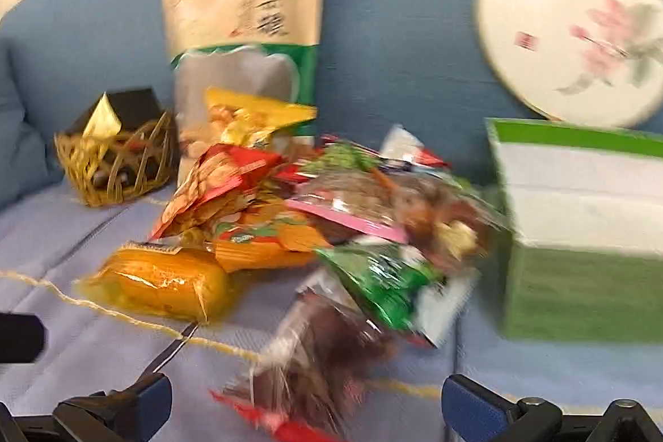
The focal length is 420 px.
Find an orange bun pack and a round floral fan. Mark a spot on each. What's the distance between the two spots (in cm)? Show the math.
Orange bun pack: pixel (165, 284), depth ≈ 23.7 cm
Round floral fan: pixel (579, 23), depth ≈ 26.6 cm
Gap across the image ≈ 39.4 cm
Depth gap = 26.6 − 23.7 = 2.9 cm
Straight-line distance = √(gap across the image² + depth gap²) = √(39.4² + 2.9²) = 39.5 cm
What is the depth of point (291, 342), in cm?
17.7
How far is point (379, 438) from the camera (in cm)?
18.0
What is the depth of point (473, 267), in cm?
23.1
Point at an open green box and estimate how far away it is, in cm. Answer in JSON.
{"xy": [636, 295], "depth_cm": 17.2}
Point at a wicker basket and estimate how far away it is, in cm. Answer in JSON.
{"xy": [120, 165], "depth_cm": 38.2}
